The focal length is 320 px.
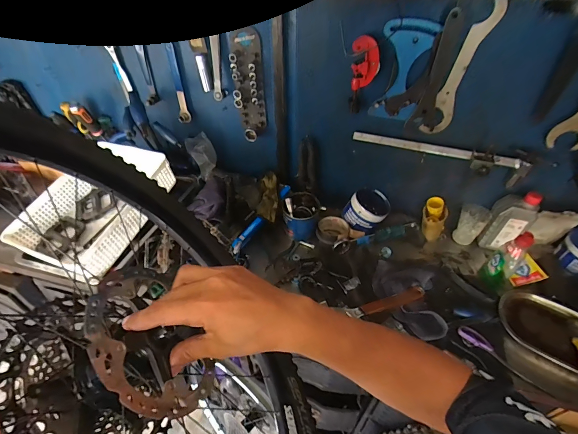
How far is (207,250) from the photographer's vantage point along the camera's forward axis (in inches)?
24.90

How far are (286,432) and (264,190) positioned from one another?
56.9 cm

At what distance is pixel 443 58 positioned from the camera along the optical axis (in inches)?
24.03

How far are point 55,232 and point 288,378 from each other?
65.4 centimetres

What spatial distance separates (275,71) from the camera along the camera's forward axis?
70.8 centimetres

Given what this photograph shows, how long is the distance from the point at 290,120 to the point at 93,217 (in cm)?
54.1

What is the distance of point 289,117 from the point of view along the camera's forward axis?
0.802m

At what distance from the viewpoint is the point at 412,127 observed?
0.728 meters

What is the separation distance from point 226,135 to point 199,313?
0.695 metres

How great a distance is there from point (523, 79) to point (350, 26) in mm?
366

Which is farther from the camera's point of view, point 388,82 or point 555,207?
point 555,207

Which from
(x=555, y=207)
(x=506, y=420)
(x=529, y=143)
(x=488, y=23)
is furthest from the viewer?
(x=555, y=207)

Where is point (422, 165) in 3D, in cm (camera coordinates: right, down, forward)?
(32.8, -12.7, 78.2)

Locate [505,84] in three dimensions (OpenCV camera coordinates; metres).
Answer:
(0.450, -0.274, 0.661)

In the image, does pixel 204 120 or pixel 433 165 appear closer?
pixel 433 165

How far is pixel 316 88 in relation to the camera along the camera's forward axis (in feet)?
2.370

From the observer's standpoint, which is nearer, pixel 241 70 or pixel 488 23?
pixel 488 23

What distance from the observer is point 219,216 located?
0.877m

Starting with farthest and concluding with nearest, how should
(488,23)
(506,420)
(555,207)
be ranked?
(555,207), (488,23), (506,420)

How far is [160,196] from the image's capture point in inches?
23.36

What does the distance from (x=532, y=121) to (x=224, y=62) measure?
2.202 feet

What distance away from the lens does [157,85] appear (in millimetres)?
835

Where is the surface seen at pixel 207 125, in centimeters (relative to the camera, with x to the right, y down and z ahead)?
(-22.6, -25.2, 87.9)
